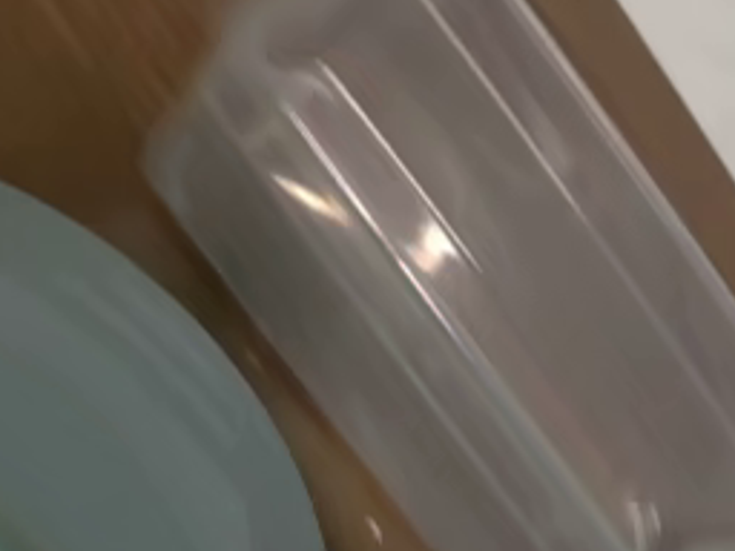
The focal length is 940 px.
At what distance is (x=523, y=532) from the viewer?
0.328 m

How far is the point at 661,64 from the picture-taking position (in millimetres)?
583

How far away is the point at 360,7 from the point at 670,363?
0.657ft

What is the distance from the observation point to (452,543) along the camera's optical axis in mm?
364

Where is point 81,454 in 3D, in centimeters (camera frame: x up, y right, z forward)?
(-1.4, -2.2, 6.9)

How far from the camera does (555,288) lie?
420 mm

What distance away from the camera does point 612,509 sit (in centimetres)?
44.0

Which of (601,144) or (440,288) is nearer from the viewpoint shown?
(601,144)

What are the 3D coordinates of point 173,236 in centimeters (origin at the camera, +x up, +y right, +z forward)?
(1.5, -7.4, 35.3)

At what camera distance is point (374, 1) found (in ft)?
1.258

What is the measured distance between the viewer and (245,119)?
0.300 m

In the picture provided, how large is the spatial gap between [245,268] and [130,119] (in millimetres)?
77

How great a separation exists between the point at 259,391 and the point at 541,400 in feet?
0.480

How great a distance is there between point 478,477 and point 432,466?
0.021 metres

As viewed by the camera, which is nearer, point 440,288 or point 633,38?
point 440,288

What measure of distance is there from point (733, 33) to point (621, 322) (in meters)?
0.233

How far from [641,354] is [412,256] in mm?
109

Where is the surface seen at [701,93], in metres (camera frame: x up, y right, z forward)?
(0.111, 0.202, 0.578)

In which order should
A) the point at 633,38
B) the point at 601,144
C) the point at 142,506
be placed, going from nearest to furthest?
the point at 142,506 → the point at 601,144 → the point at 633,38

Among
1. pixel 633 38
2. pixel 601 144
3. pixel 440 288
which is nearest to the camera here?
pixel 601 144

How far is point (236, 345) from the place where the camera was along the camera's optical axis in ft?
1.157

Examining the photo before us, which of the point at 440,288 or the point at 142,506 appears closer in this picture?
the point at 142,506

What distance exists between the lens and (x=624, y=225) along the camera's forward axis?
1.264ft
